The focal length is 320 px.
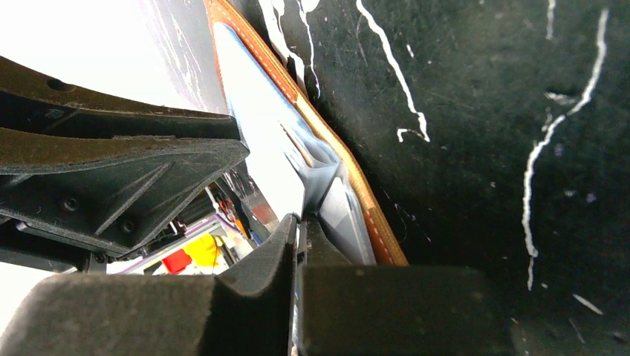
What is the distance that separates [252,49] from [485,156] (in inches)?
3.94

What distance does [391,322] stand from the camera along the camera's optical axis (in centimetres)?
3.0

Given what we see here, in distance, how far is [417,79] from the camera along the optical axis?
0.068 metres

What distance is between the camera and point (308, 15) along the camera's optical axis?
0.292ft

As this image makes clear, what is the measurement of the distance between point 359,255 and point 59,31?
2.136 feet

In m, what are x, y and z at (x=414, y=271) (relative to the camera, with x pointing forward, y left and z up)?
(0.034, -0.010, -0.009)

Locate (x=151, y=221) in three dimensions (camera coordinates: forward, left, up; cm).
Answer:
(16.4, 8.4, -2.1)

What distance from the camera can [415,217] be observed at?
92 millimetres

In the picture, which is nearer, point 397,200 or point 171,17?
point 397,200

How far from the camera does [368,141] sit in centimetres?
9.4

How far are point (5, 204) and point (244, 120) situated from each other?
0.098 meters

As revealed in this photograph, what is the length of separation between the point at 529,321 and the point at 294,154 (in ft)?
0.306

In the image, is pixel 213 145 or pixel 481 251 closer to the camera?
pixel 481 251

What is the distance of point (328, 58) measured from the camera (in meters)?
0.091

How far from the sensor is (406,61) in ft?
0.223

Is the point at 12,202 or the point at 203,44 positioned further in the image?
the point at 203,44

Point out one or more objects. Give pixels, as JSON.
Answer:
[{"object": "clear sleeve", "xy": [327, 174]}]

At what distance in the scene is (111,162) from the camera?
12.8 centimetres
